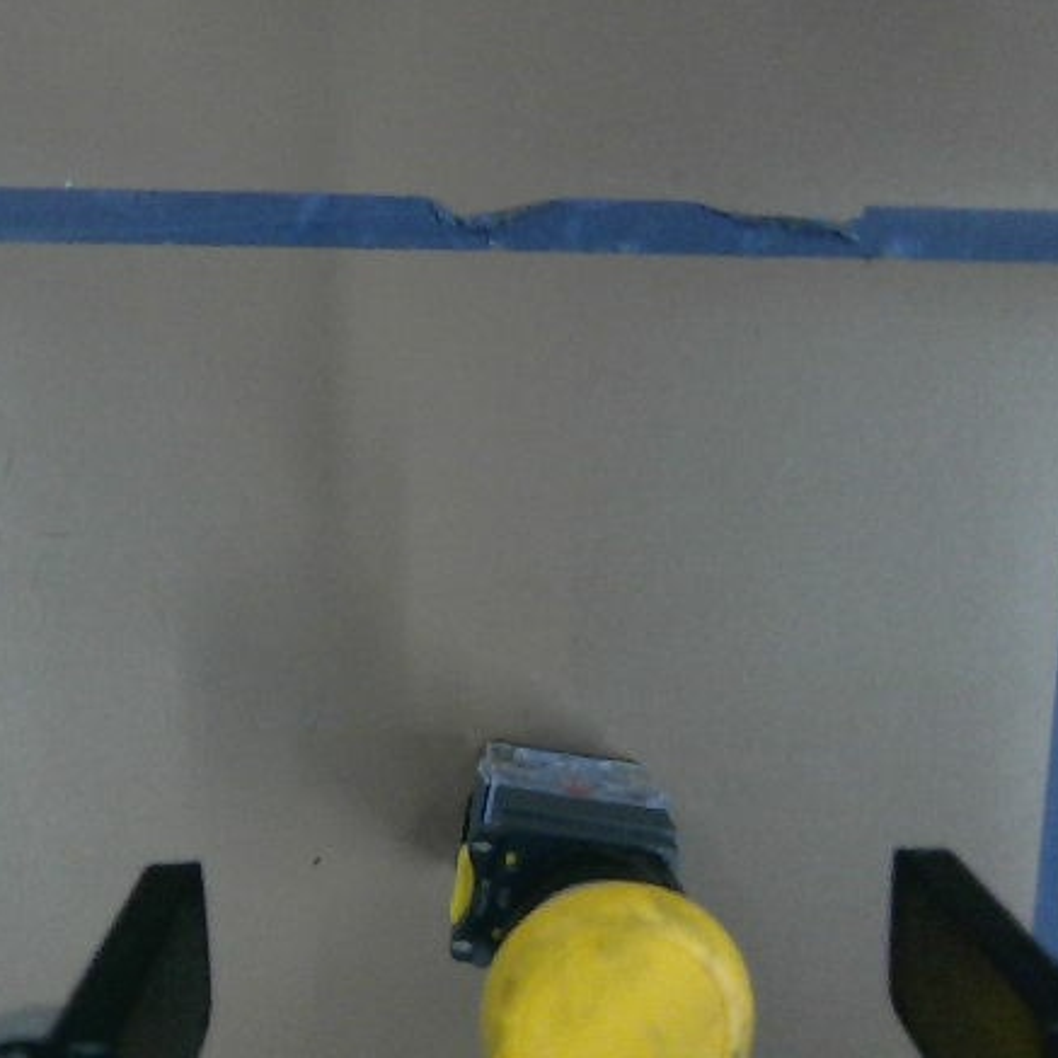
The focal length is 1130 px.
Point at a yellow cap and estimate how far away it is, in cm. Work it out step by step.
Location: (616, 972)
Edges: (492, 969), (744, 969)
Apparent size = 744 - 492 = 252 px
Real size ≈ 3.6 cm
Distance from the camera = focal length * real size / apparent size = 1130 * 3.6 / 252 = 16.1 cm
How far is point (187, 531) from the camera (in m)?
0.217
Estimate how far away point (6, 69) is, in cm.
20.4
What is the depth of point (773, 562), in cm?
22.2
